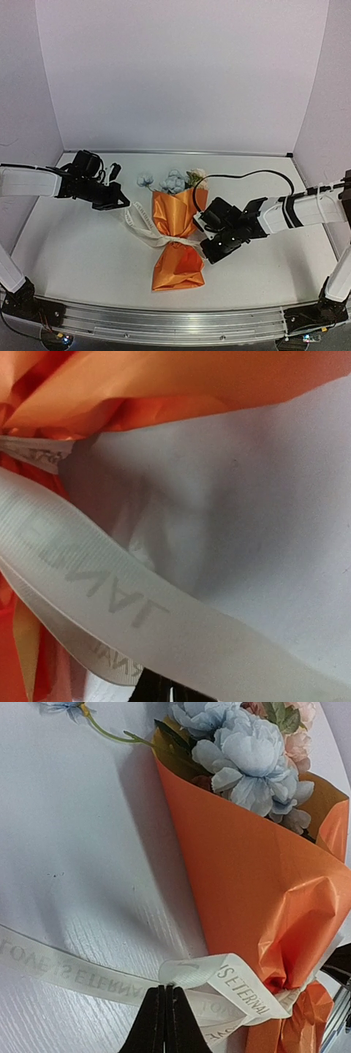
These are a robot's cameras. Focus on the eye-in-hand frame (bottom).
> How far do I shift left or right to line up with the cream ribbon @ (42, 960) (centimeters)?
That's 8.1 cm left.
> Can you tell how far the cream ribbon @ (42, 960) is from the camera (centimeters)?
It's about 14.9 cm away.
